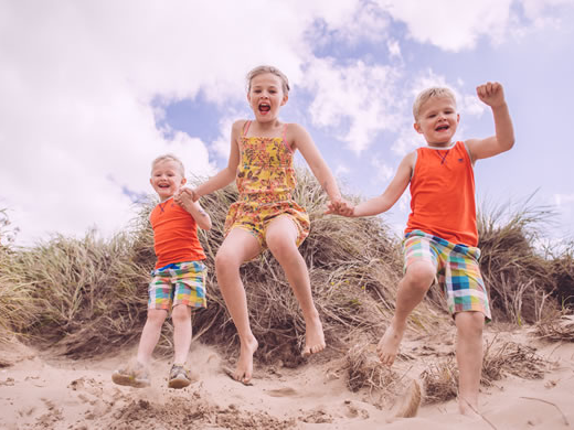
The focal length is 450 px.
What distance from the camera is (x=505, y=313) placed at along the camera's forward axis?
5.51 meters

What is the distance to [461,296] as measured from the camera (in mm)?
2545

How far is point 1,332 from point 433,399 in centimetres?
368

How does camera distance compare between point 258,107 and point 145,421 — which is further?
point 258,107

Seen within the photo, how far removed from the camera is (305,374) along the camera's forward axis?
353 centimetres

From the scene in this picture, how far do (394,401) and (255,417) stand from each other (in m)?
0.85

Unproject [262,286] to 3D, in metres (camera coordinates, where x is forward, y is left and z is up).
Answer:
(4.18, 0.23, -0.66)

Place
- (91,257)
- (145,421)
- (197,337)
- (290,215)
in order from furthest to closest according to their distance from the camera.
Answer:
1. (91,257)
2. (197,337)
3. (290,215)
4. (145,421)

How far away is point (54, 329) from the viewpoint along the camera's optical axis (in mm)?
4997

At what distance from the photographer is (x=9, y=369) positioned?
368cm

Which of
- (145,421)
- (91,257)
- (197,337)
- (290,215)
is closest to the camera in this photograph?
(145,421)

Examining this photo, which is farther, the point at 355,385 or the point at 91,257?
the point at 91,257

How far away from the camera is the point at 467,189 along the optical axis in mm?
2771

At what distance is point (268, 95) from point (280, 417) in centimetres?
210

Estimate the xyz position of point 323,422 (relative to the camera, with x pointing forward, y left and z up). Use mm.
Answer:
(2544, -207, -1169)

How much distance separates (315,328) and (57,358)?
117 inches

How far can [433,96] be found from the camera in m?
2.85

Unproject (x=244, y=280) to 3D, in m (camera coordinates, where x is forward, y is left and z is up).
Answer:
(4.26, 0.40, -0.62)

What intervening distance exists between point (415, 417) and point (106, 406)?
1931mm

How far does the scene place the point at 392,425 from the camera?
2.08m

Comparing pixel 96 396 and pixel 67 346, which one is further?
pixel 67 346

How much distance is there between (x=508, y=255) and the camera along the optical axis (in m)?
5.87

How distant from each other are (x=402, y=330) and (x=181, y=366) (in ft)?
4.48
